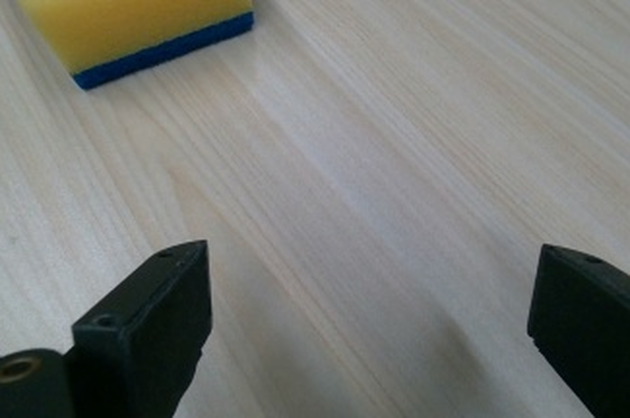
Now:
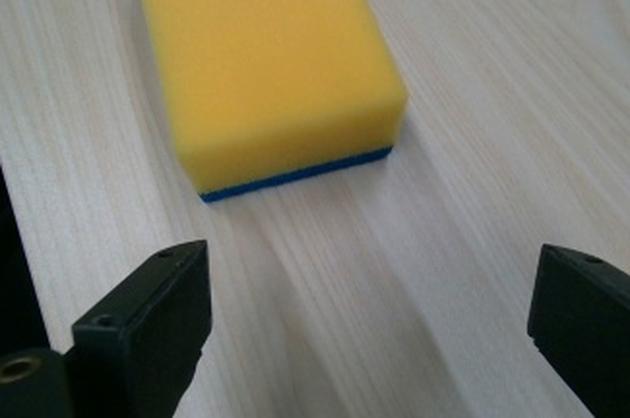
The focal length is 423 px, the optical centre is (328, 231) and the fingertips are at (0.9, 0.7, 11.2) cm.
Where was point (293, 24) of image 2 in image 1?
out of view
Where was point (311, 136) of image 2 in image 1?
out of view
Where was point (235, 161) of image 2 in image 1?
[95, 28]
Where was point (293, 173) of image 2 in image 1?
[161, 46]
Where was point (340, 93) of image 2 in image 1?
out of view
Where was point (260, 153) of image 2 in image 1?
[118, 18]
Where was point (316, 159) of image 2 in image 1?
[179, 28]
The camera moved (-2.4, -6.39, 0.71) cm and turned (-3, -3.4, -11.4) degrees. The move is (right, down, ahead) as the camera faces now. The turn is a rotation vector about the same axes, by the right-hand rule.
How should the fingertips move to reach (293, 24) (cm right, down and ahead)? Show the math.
In image 1: out of view, so can't triangulate
Depth ≈ 13.0 cm
Right of the camera = (x - centre x) × depth / focal length = (293 - 328) × 13.0 / 423 = -1.1 cm
Down from the camera = (y - centre y) × depth / focal length = (24 - 231) × 13.0 / 423 = -6.4 cm
Offset = (right, down, depth) - fingertips = (-1.1, -6.4, 13.0) - (0.9, 0.7, 11.2) = (-2.0, -7.1, 1.8) cm
Would closing now pinch that exact spot? no
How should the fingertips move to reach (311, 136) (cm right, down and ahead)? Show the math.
In image 1: out of view, so can't triangulate
Depth ≈ 12.6 cm
Right of the camera = (x - centre x) × depth / focal length = (311 - 328) × 12.6 / 423 = -0.5 cm
Down from the camera = (y - centre y) × depth / focal length = (136 - 231) × 12.6 / 423 = -2.8 cm
Offset = (right, down, depth) - fingertips = (-0.5, -2.8, 12.6) - (0.9, 0.7, 11.2) = (-1.4, -3.5, 1.4) cm
Would closing now pinch that exact spot? no
